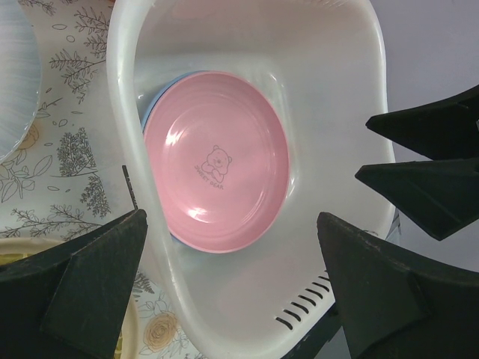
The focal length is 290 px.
the pink plate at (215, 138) side relative to gripper (left/right) - left
TCP to the pink plate along tool axis - 17.4 cm
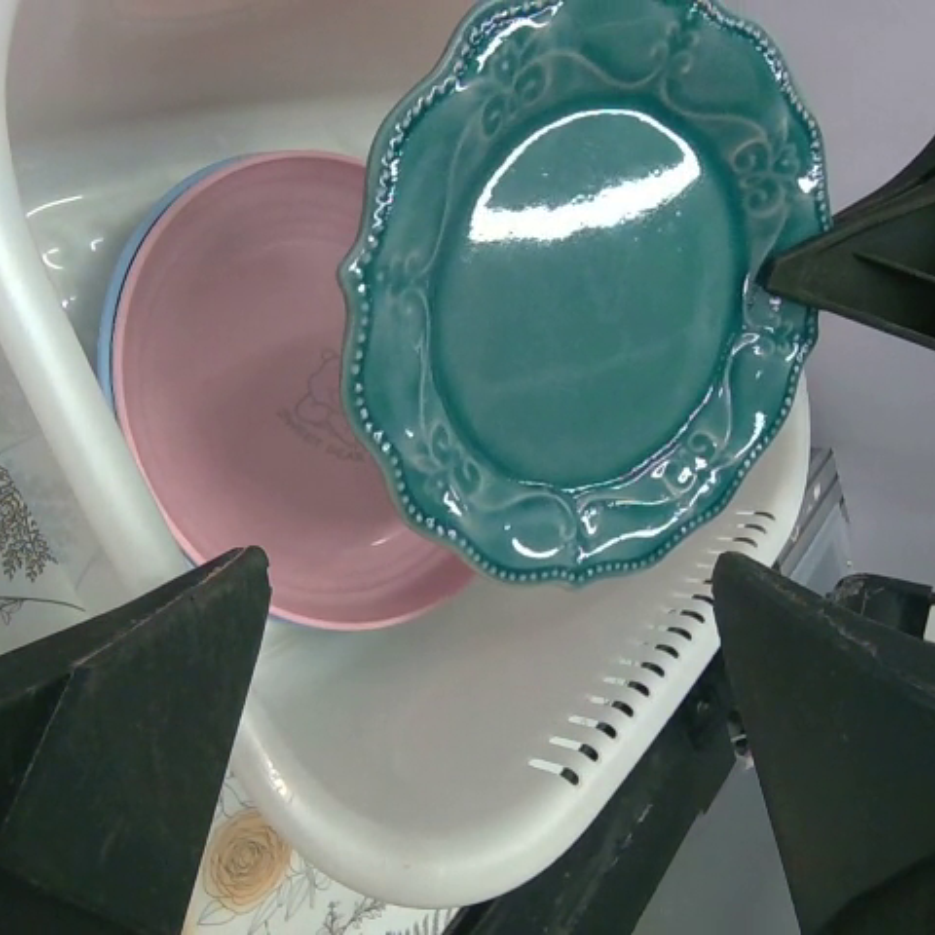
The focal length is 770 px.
the teal plate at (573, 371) side relative to gripper (left/right) - right
TCP to the teal plate along tool axis - 12.1 cm
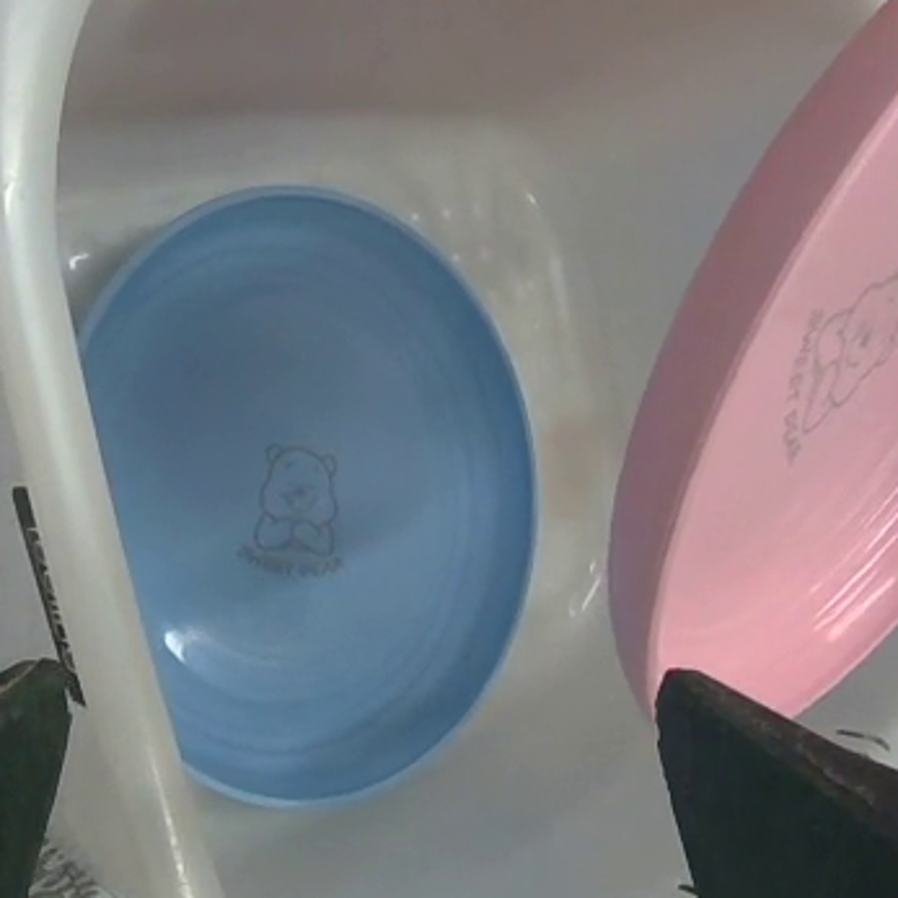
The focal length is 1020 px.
the blue plate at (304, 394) side relative to gripper (left/right) - left
TCP to the blue plate along tool axis - 18.4 cm
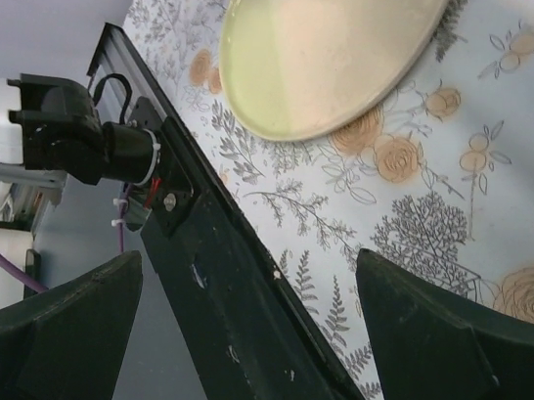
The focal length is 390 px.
the speckled plate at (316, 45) side relative to gripper (left/right) - right
TCP to the speckled plate along tool axis - 19.8 cm
